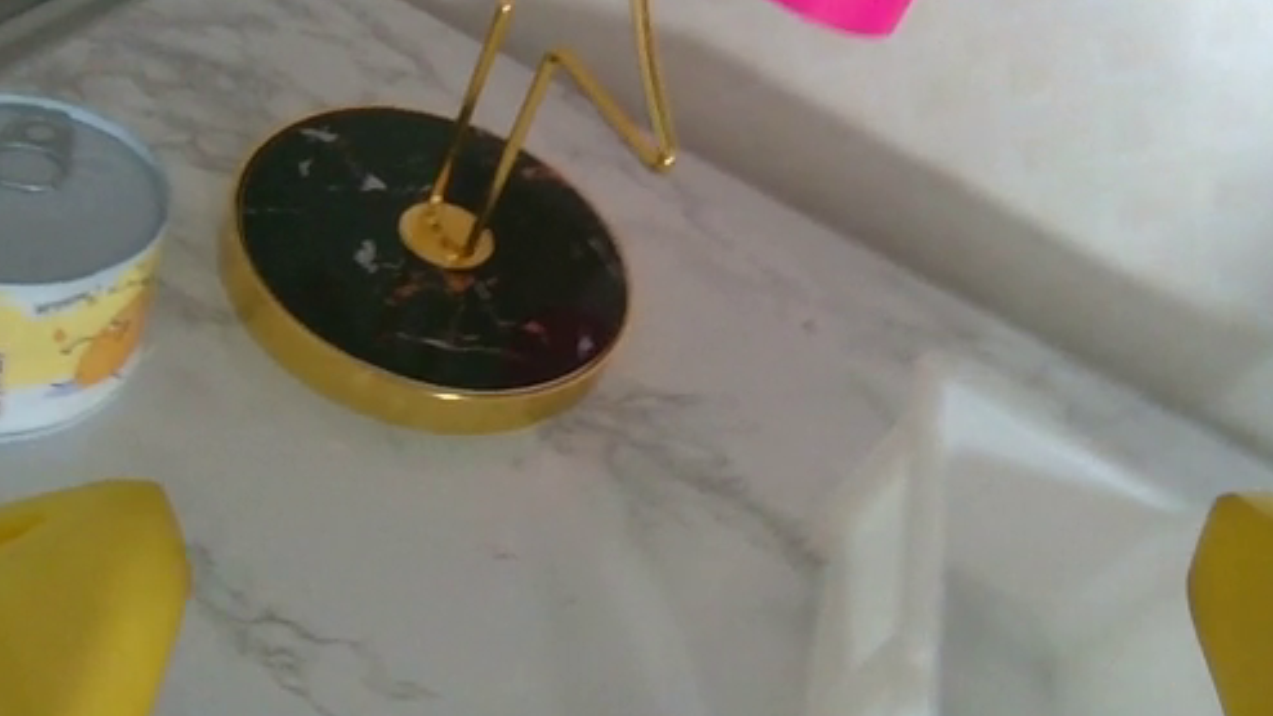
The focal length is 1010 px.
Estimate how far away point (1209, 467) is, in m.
0.547
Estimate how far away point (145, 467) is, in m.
0.287
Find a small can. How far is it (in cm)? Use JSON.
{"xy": [6, 263], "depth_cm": 24.6}
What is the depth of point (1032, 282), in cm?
57.4
